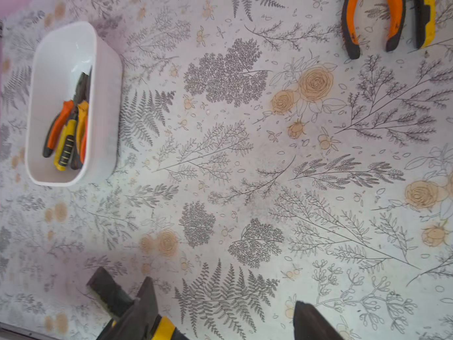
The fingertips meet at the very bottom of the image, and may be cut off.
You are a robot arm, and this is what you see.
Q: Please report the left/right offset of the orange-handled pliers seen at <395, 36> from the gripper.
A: Taken left-right from the claw, the orange-handled pliers seen at <395, 36> are located 181 millimetres right.
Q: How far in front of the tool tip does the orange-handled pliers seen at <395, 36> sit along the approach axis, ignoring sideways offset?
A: The orange-handled pliers seen at <395, 36> lie ahead of the gripper tips, along the gripper axis, by 212 millimetres.
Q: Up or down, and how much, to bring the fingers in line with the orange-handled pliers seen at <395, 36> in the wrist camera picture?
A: According to the wrist camera, the orange-handled pliers seen at <395, 36> sit relative to the claw's center line at 121 millimetres up.
